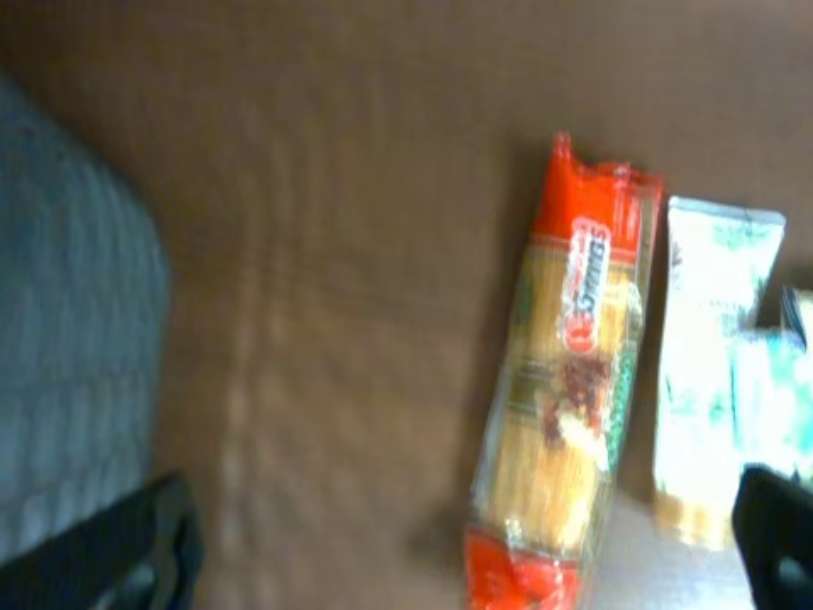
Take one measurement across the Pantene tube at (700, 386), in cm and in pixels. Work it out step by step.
Real size ≈ 21.4 cm
Endpoints: (678, 530), (728, 207)
Size in the image = √((728 - 678)² + (530 - 207)²) = 327 px
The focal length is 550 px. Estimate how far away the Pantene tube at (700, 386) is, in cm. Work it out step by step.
Depth = focal length · real size / size in the image = 550 · 21.4 / 327 = 36.0 cm
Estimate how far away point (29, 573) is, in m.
0.06
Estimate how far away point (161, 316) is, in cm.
33.3
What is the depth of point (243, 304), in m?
0.34
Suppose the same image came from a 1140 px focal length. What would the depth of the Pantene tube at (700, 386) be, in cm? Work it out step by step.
Depth = focal length · real size / size in the image = 1140 · 21.4 / 327 = 74.6 cm
